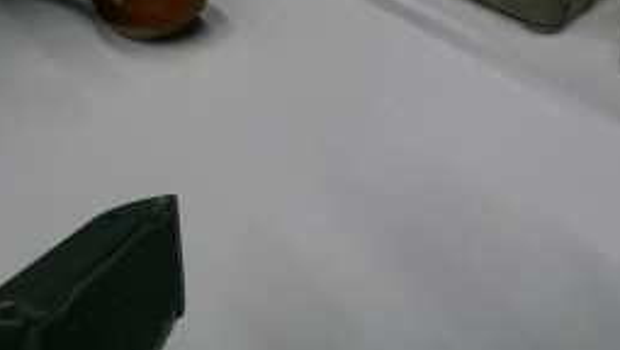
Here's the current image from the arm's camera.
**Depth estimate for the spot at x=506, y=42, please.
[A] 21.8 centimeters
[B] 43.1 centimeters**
[A] 21.8 centimeters

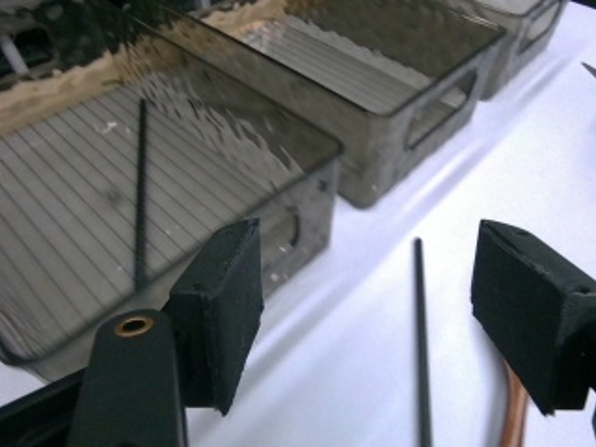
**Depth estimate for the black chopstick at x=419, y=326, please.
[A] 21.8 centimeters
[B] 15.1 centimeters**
[A] 21.8 centimeters

